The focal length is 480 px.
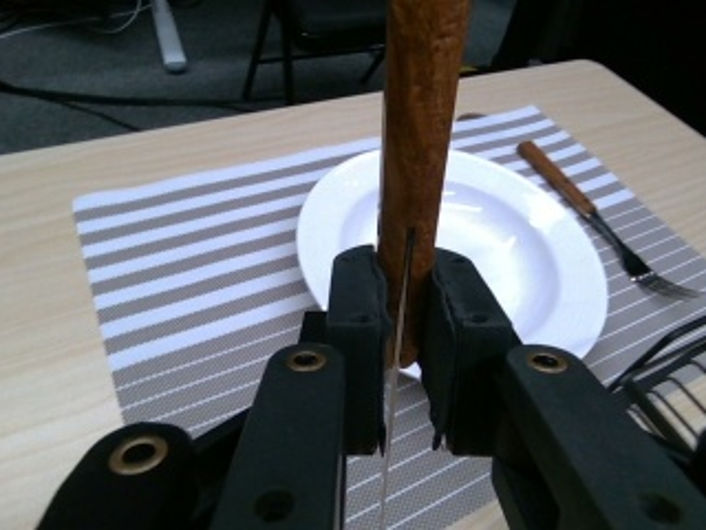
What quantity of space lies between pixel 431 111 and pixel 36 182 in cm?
37.8

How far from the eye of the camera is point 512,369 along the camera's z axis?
70 mm

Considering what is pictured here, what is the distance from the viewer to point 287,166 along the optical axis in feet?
1.323

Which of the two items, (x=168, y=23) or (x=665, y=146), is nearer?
(x=665, y=146)

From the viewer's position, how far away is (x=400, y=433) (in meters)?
0.269

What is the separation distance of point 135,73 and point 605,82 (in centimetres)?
144.9

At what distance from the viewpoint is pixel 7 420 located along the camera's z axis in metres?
0.249

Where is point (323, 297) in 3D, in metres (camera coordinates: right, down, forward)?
(-0.017, 0.019, 0.280)

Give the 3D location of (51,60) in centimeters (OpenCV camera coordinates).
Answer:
(-96.3, -65.3, 152.4)

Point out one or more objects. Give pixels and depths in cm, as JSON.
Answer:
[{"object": "handle", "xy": [422, 144], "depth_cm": 7.8}]

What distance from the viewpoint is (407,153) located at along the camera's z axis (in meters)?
0.080

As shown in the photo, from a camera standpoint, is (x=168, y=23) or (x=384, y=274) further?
(x=168, y=23)

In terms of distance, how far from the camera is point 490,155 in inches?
17.59

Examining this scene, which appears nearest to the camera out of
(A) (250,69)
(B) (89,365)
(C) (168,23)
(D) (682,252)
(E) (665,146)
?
(B) (89,365)

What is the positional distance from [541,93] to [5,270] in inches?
20.89

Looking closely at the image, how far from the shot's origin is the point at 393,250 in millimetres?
92

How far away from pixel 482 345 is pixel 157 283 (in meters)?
0.280

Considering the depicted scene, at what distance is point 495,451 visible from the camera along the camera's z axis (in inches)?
3.15
